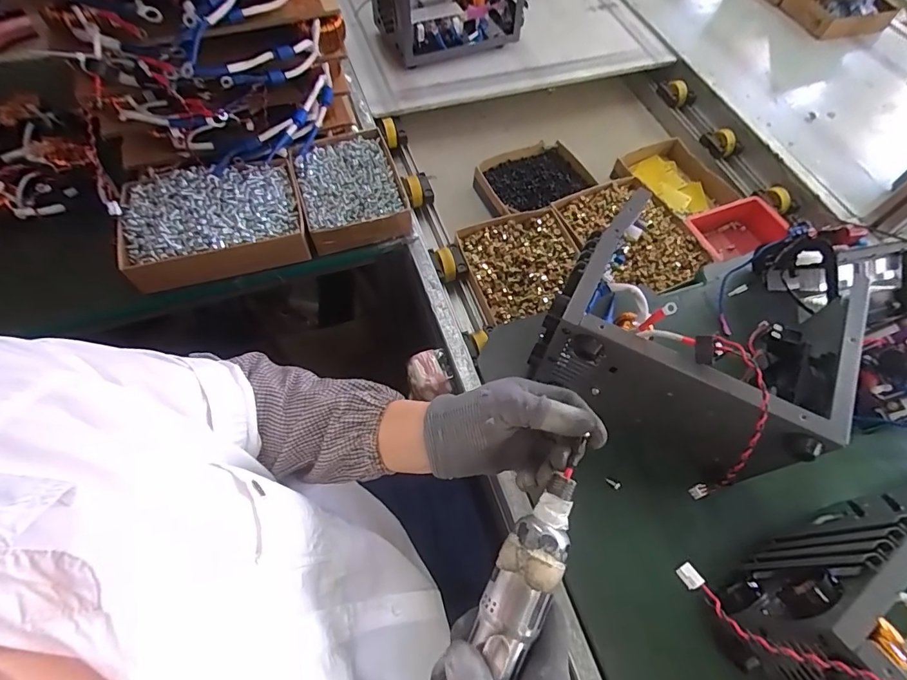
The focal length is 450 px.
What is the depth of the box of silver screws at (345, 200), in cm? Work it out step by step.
Opposite edges: (337, 137), (363, 246)
Real size ≈ 15.4 cm
Size in the image = sqrt((363 - 337)^2 + (246 - 137)^2) = 112 px
Depth = focal length * real size / size in the image = 450 * 15.4 / 112 = 61.9 cm
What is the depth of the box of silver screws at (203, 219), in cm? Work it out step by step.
Opposite edges: (116, 242), (300, 202)
Real size ≈ 24.0 cm
Size in the image = sqrt((300 - 116)^2 + (242 - 202)^2) = 188 px
Depth = focal length * real size / size in the image = 450 * 24.0 / 188 = 57.4 cm
